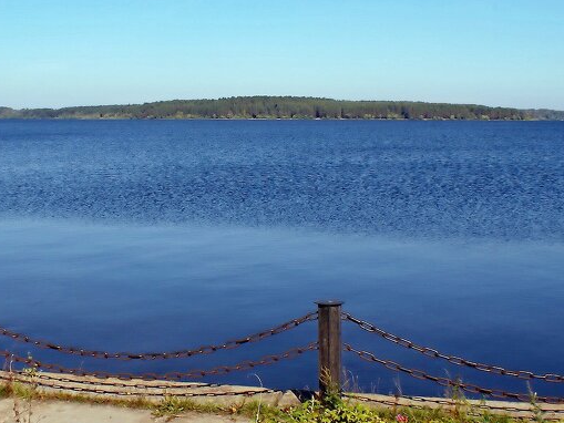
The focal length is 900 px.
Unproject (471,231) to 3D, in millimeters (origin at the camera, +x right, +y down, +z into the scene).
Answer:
(6419, 711, 31036)

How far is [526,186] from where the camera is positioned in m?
49.8

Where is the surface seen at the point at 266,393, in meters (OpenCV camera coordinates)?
(-0.18, 2.03, 9.99)

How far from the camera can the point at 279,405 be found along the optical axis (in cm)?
947

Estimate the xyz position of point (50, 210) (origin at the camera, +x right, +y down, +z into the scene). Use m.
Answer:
(-9.72, -0.02, 37.55)

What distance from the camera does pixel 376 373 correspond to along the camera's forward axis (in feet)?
49.2

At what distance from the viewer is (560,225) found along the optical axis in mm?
32878

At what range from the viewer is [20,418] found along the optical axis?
28.7ft

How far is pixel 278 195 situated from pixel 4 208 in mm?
12971

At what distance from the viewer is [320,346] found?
9300 mm

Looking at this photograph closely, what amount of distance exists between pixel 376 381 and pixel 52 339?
6.28m

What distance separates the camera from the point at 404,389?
1445 cm

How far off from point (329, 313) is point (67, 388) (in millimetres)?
3311

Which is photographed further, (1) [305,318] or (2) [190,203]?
(2) [190,203]

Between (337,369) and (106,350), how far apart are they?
307 inches

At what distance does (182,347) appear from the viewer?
16.3 m

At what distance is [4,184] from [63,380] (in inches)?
1698

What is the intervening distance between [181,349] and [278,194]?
28.5 m

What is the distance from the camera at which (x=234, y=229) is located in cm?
3137
